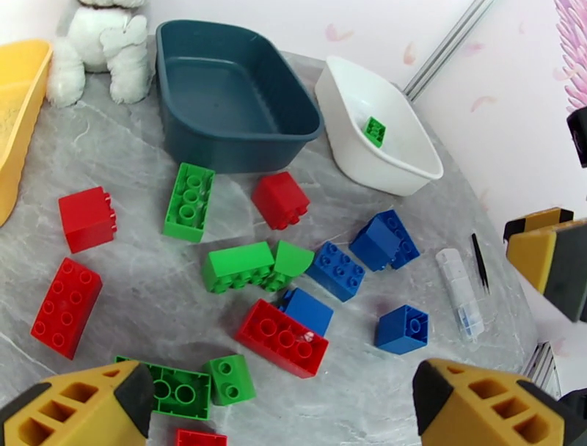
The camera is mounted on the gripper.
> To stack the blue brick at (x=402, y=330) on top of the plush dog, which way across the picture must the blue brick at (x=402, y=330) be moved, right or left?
left
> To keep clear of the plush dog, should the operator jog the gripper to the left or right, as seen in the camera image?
right
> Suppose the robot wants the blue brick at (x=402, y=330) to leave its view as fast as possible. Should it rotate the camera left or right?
left
